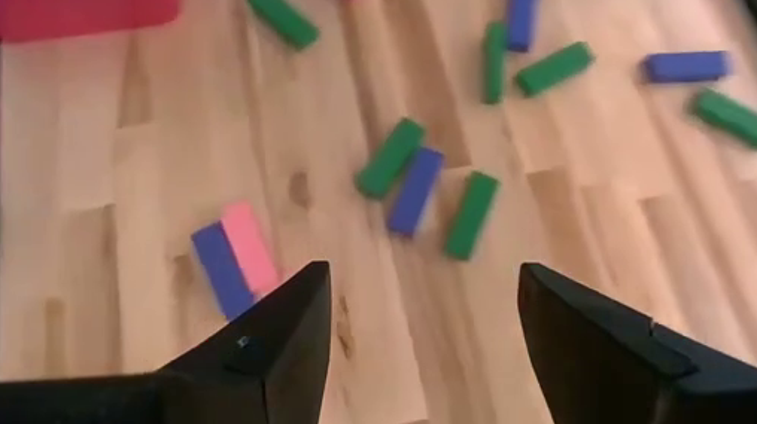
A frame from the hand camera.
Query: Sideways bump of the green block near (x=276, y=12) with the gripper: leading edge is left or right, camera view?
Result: Left.
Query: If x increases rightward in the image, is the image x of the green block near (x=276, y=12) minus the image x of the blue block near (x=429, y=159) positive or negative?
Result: Negative.
